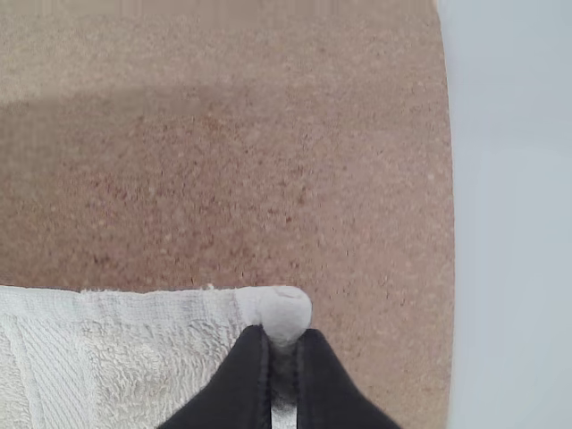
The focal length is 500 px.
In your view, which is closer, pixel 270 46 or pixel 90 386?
pixel 90 386

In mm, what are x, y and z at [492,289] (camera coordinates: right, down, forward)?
(79, 25, 179)

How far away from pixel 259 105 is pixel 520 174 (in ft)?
0.361

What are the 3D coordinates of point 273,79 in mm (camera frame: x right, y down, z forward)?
(-7, -54, 177)

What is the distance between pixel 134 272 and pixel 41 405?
68 mm

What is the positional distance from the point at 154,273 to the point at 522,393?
15.7 cm

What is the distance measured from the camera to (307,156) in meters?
0.176

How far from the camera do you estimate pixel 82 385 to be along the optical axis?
152 mm

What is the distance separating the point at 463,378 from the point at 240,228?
10.4 centimetres

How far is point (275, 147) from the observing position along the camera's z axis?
0.175 m

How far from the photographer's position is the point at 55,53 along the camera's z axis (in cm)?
17.1

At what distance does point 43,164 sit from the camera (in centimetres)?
16.7

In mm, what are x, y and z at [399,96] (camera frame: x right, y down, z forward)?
(41, -50, 181)

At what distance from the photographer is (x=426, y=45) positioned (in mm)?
184

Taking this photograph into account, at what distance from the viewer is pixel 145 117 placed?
172mm

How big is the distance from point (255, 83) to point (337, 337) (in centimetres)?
9.7

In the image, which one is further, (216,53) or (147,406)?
(216,53)

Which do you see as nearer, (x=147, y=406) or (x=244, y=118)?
(x=147, y=406)

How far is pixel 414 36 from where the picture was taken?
0.184m

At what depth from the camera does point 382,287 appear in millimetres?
174

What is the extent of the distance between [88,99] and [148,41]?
33 mm
